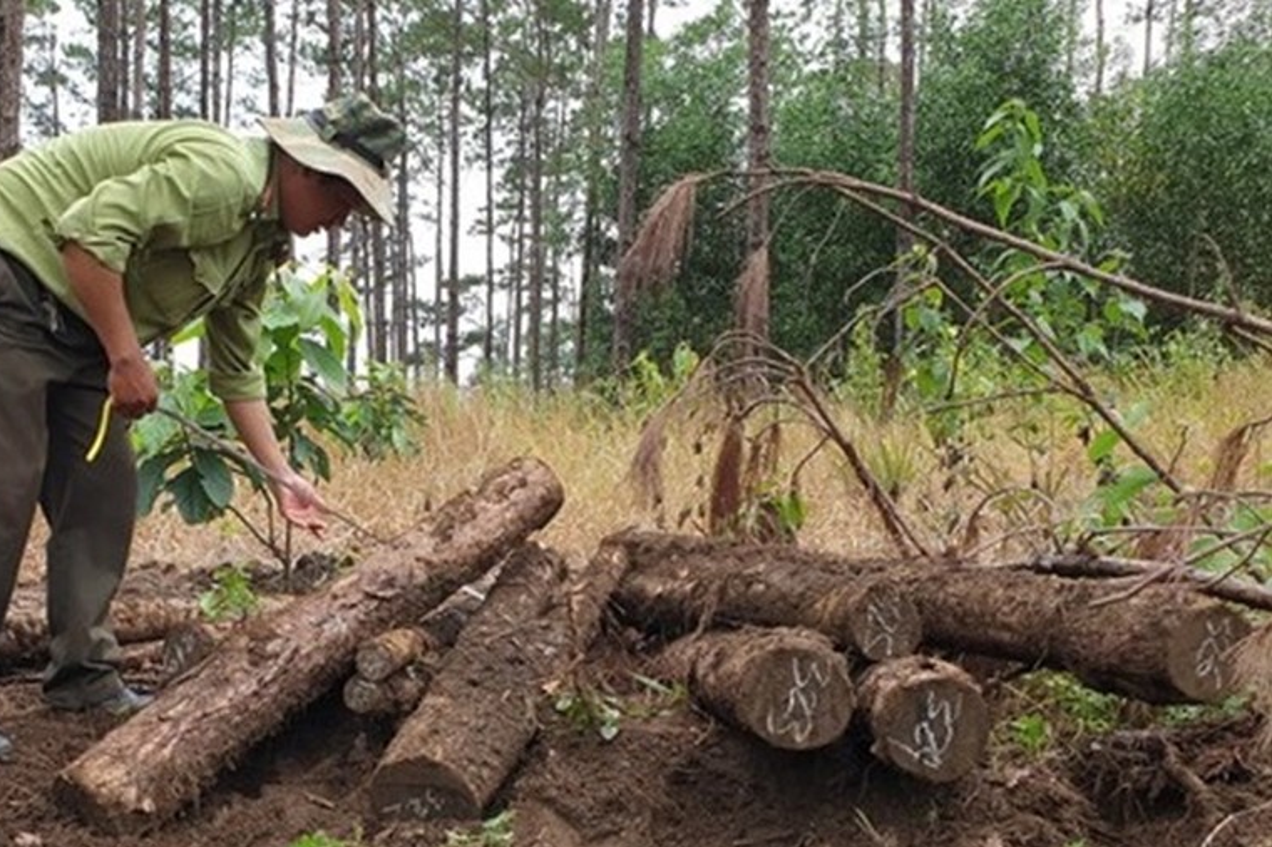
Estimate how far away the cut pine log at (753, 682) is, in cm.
265.4
